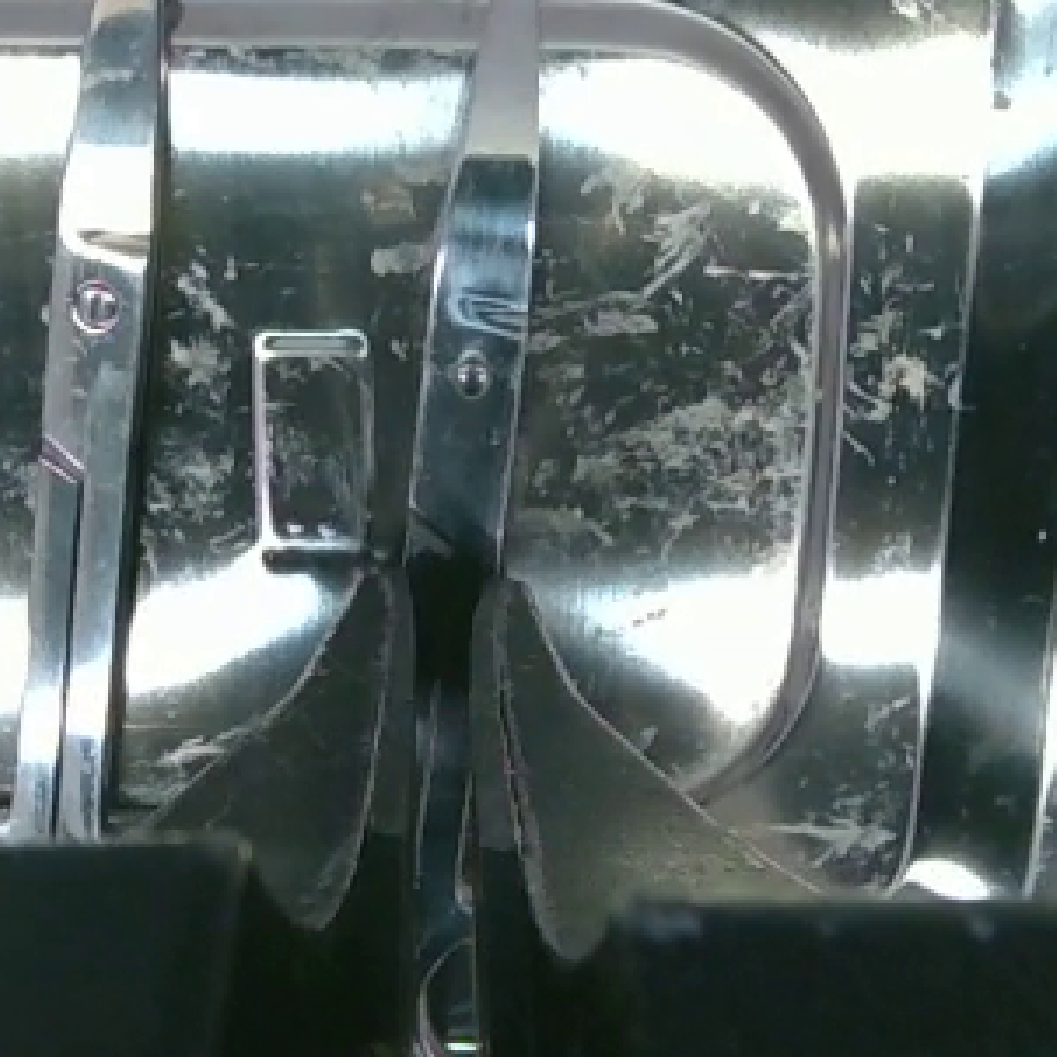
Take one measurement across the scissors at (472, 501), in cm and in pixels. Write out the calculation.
Actual span ≈ 1.1 cm
Endpoints: (412, 498), (510, 504)
Span in pixels = √((510 − 412)² + (504 − 498)²) = 98 px
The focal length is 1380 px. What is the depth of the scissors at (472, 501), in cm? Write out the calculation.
Distance = focal length × actual span ÷ span in pixels = 1380 × 1.1 ÷ 98 = 15.5 cm
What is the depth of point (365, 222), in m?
0.145
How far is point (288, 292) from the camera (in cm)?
14.7
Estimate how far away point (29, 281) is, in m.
0.147
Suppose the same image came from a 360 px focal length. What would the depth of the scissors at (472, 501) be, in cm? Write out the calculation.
Distance = focal length × actual span ÷ span in pixels = 360 × 1.1 ÷ 98 = 4.0 cm
